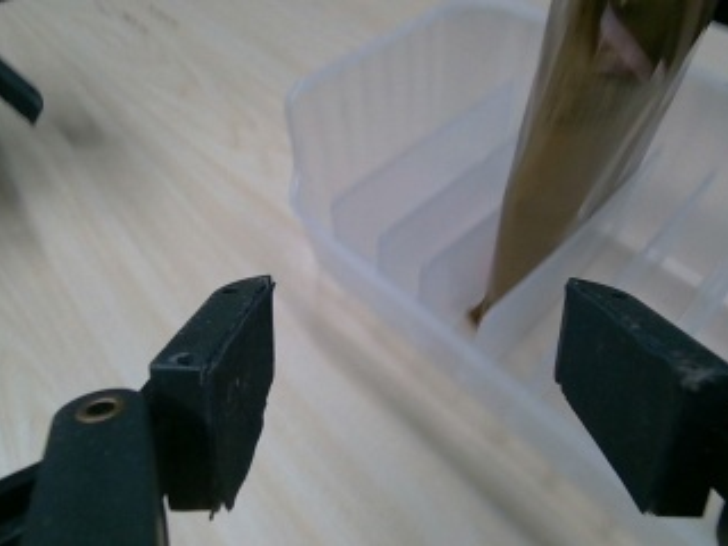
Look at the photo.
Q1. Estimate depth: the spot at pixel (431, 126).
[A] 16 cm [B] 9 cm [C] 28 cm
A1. C

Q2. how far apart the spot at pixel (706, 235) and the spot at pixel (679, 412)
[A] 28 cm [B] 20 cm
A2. B

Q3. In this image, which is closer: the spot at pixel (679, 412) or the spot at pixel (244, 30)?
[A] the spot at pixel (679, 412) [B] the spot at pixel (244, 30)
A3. A

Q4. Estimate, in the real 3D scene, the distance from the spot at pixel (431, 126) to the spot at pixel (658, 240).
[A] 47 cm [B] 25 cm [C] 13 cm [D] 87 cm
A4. C

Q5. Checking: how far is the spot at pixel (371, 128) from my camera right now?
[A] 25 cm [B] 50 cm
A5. A

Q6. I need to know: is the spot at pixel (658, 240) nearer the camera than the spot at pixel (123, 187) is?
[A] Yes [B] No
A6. A

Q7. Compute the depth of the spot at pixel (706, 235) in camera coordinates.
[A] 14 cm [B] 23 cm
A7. B

